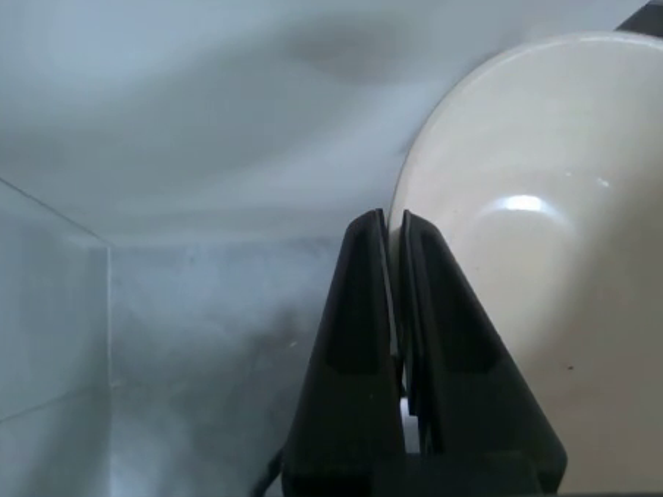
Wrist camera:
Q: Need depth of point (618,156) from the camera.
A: 15.3 cm
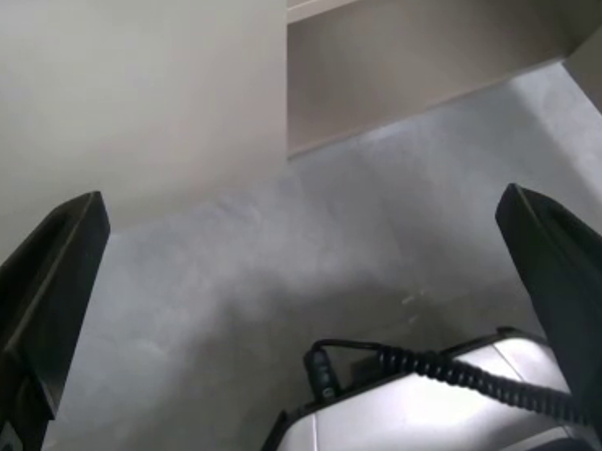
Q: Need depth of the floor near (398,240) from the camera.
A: 72.7 cm
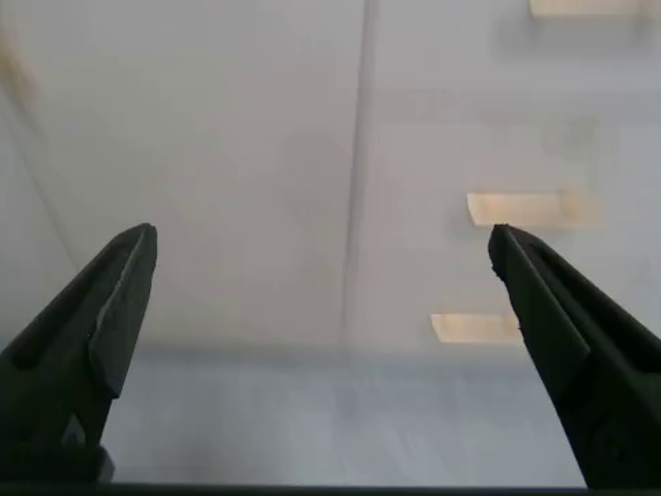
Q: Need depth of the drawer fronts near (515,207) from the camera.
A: 63.8 cm
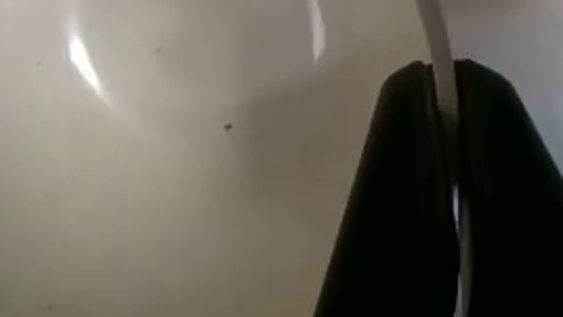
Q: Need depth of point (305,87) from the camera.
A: 16.7 cm
